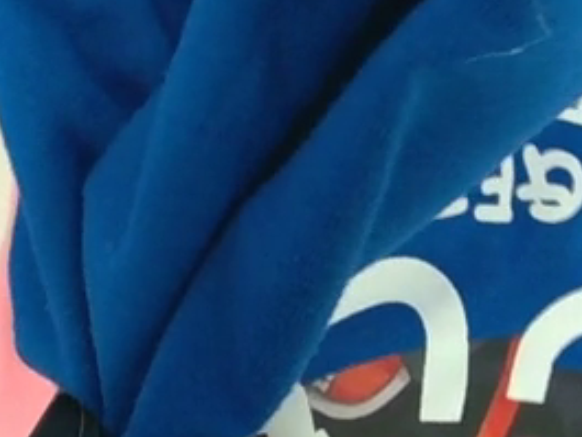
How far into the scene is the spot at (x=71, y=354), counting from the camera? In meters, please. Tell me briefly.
The spot at (x=71, y=354) sits 0.116 meters from the camera.
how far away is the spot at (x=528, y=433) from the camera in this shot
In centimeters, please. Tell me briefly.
The spot at (x=528, y=433) is at a depth of 19.5 centimeters.
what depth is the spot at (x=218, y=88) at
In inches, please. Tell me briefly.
The camera is separated from the spot at (x=218, y=88) by 4.6 inches.
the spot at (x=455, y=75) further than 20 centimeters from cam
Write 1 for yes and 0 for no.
0
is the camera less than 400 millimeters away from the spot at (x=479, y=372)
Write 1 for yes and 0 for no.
1
